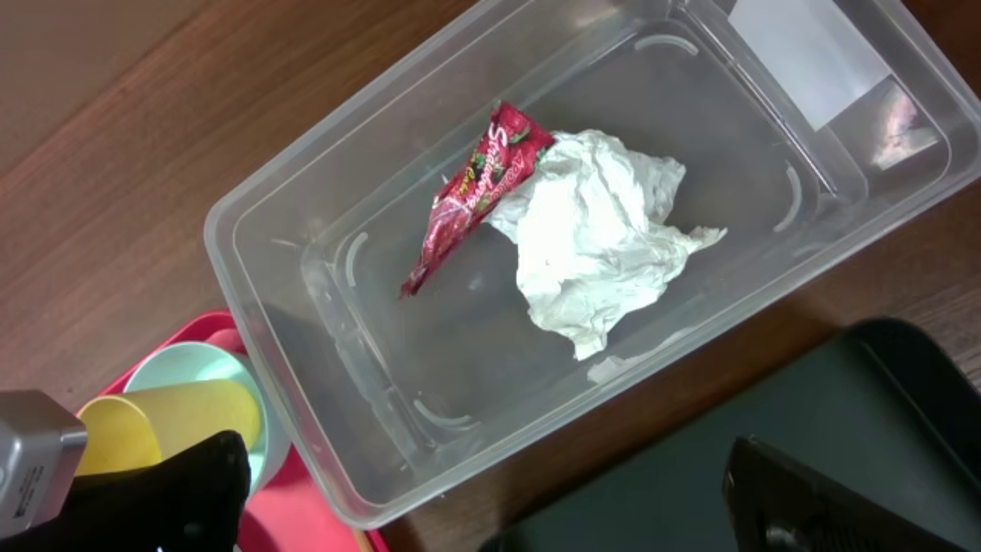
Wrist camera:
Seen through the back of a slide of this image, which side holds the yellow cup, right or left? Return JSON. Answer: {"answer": "right"}
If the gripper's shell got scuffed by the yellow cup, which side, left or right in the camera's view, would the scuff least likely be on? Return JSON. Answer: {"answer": "right"}
